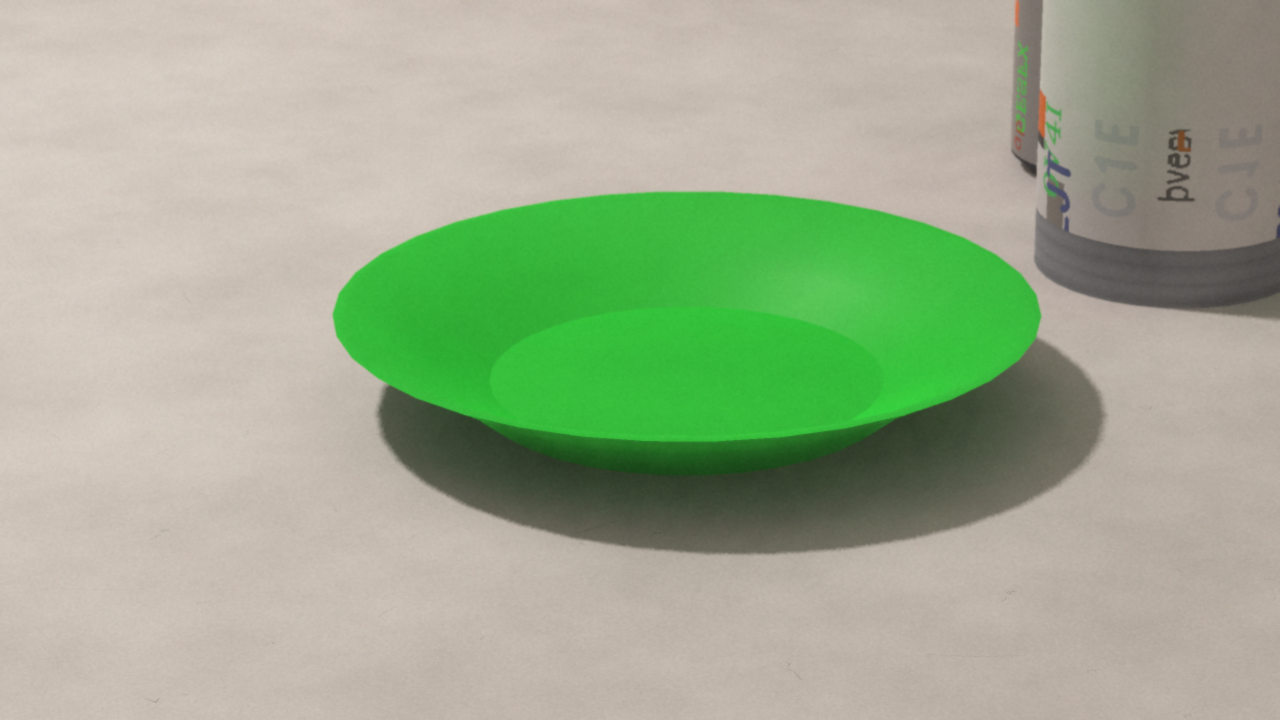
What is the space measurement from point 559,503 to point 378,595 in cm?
5.8

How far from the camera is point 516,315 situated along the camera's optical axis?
82.8cm

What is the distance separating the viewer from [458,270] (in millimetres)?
832

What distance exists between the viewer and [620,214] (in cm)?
86.0

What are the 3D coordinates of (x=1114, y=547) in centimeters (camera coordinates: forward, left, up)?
(71.9, -9.9, -3.9)

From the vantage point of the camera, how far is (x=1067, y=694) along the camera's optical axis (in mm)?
657

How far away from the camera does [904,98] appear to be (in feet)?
3.320

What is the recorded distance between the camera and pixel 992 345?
778mm

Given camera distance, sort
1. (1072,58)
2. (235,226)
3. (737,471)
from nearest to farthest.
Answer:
(737,471)
(1072,58)
(235,226)

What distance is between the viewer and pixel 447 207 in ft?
3.031

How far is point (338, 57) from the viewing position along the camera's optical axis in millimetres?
1055

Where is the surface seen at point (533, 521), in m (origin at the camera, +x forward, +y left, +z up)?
(0.733, 0.023, -0.034)

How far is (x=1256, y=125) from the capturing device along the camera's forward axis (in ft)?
2.741

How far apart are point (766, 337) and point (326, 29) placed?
308 millimetres

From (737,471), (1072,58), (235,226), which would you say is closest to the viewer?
(737,471)

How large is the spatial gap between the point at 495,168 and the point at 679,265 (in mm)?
119

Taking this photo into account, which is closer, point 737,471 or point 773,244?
point 737,471

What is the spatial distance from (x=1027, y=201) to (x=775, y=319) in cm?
12.1

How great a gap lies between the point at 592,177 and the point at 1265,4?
0.675ft

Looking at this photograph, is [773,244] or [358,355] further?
[773,244]

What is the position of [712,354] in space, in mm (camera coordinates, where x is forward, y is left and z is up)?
(812, -17, 1)

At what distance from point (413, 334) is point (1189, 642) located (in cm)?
21.0
